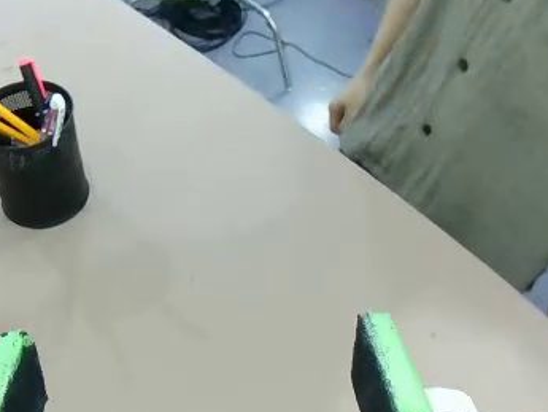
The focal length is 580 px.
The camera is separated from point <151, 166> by 0.520 meters.
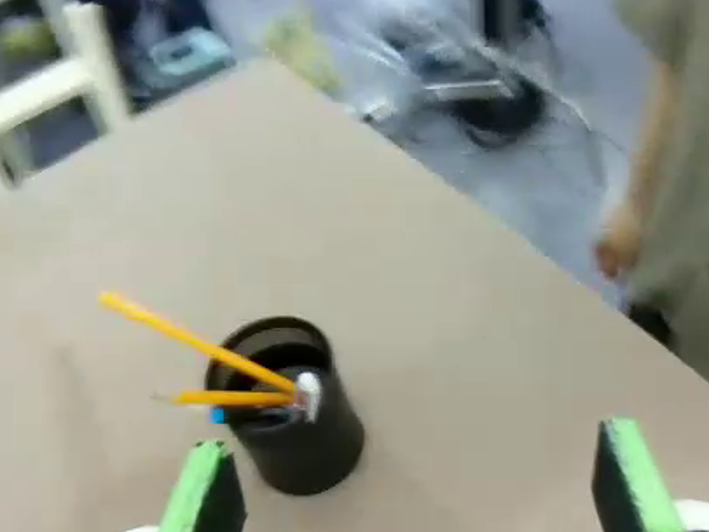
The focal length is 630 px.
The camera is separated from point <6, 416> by 0.506 meters.
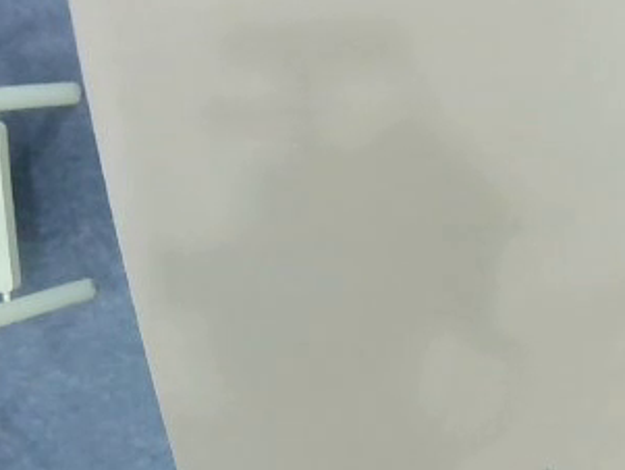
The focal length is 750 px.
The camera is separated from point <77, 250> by 1.350 meters.
